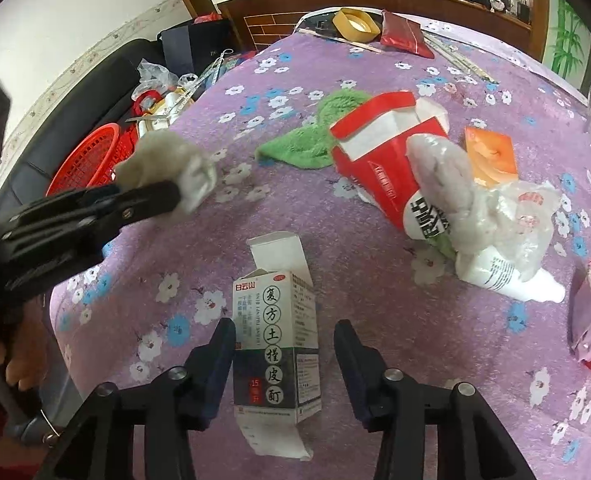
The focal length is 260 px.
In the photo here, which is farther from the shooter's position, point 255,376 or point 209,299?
point 209,299

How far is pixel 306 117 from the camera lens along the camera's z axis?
23.7 centimetres

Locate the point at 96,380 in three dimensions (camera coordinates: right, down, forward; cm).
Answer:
(-17.9, 12.3, 15.0)

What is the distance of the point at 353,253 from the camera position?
164 mm

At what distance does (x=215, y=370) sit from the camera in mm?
77

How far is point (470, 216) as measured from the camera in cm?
10.3

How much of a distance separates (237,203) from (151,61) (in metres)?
1.19

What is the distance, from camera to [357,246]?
0.545 feet

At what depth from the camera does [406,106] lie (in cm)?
13.1

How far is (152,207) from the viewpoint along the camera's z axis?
0.13 m

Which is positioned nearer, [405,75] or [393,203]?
[393,203]

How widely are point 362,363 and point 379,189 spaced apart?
102mm

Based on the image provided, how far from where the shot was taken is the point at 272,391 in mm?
94

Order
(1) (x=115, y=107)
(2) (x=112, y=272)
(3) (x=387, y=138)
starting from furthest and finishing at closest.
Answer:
1. (1) (x=115, y=107)
2. (2) (x=112, y=272)
3. (3) (x=387, y=138)

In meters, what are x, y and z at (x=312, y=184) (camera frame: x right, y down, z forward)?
(0.013, -0.044, 0.198)

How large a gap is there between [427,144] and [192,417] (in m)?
0.14

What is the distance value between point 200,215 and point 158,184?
7.9cm
